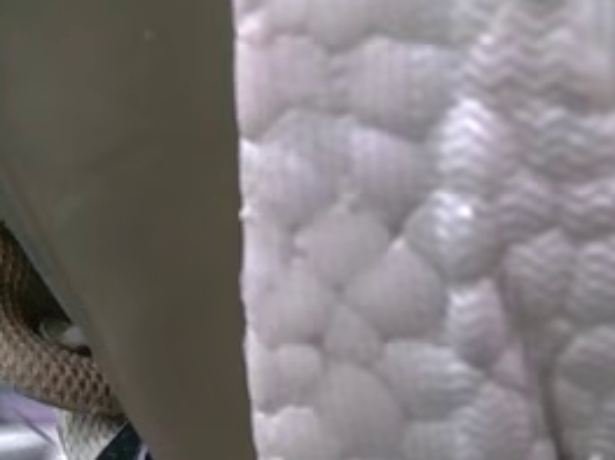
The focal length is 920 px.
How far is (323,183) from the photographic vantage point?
6.7cm

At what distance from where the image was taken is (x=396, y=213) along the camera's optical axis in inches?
2.59

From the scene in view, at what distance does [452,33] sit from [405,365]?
0.075 feet

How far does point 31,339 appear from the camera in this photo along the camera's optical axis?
0.084 metres

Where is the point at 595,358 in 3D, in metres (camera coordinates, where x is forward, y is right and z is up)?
(0.063, 0.020, -0.009)

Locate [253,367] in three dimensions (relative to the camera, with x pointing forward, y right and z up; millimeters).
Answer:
(64, -4, -10)

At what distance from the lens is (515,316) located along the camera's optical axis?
0.064m

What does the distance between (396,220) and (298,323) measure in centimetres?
1.0

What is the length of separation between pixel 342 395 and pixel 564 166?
0.88 inches

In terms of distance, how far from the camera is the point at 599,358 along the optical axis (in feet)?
0.207

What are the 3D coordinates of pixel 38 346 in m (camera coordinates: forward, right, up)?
(0.084, -0.024, -0.011)

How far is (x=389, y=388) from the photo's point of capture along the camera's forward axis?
0.062 m

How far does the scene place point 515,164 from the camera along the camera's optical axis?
64mm

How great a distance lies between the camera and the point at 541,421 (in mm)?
61

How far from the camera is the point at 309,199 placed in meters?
0.067
